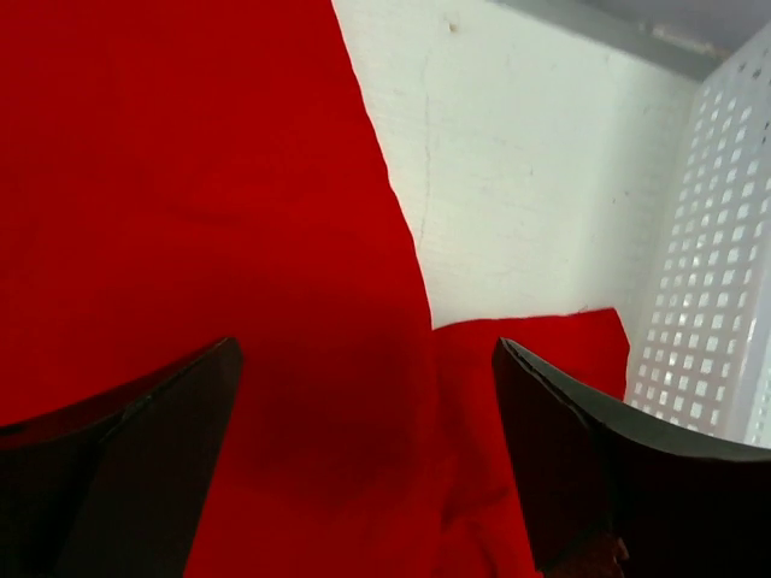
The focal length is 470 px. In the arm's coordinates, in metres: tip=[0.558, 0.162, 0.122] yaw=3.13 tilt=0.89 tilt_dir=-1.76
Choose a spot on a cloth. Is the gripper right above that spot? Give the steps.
Cloth: at (217, 181)
Going straight down, the gripper lands at: (333, 324)
Offset right in the picture ≈ -0.058 m
Offset up in the picture ≈ 0.070 m
Picture right, in the arm's axes = (cos(yaw), sin(yaw)) = (cos(3.13), sin(3.13)) = (-1.000, 0.012)
Picture up, in the arm's axes = (-sin(yaw), cos(yaw)) = (-0.012, -1.000)
Move = offset right × picture right + offset up × picture up = -0.058 × (-1.000, 0.012) + 0.070 × (-0.012, -1.000) = (0.057, -0.071) m
Target = tip + move = (0.558, 0.162) + (0.057, -0.071) = (0.615, 0.091) m
Distance to move = √(0.057² + (-0.071)²) = 0.091 m
Lined up (within 0.02 m)? 0.091 ≥ 0.02, so no
